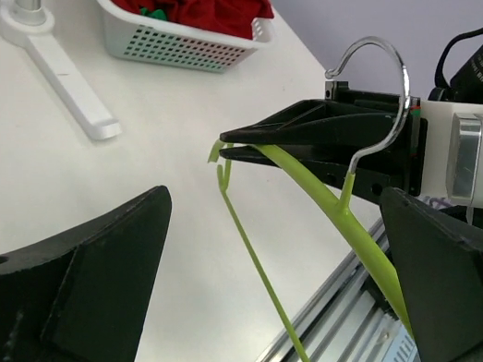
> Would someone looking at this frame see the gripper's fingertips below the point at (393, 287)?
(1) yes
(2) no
(2) no
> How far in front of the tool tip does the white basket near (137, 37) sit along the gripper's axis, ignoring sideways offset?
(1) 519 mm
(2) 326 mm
(2) 326 mm
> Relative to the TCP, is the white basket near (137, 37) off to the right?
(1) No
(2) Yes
(1) No
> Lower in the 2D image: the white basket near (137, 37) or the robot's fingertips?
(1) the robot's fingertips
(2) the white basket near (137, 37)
(1) the robot's fingertips
